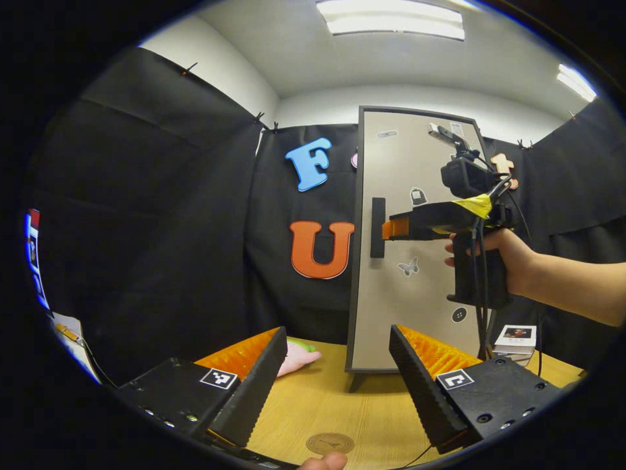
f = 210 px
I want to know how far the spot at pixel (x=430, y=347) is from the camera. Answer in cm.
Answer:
9.8 centimeters.
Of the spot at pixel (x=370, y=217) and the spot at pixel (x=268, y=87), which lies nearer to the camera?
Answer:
The spot at pixel (x=370, y=217).
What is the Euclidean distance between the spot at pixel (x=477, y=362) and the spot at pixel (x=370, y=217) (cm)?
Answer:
41.1 centimeters.
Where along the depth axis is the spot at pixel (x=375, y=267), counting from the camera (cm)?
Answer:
44.0 centimeters.
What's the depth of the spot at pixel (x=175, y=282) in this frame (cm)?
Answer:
71.7 centimeters.
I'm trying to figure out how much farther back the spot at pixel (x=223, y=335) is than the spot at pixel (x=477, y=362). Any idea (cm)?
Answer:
78.2 centimeters.
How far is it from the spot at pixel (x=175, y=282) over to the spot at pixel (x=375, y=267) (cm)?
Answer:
78.4 centimeters.
